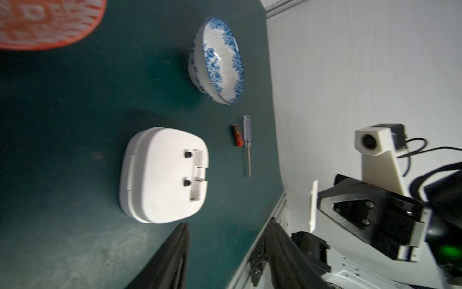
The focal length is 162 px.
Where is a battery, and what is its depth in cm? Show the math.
Position in the image: (237, 135)
Endpoints: (234, 124), (241, 146)
Size in pixels = sqrt((241 - 234)**2 + (146 - 124)**2) = 23 px
Actual size ~ 4.8 cm
Distance from the camera = focal length * actual size / size in pixels = 162 * 4.8 / 23 = 33.8 cm
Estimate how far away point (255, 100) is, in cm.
48.3
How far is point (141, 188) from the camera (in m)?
0.136
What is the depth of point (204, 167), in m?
0.207
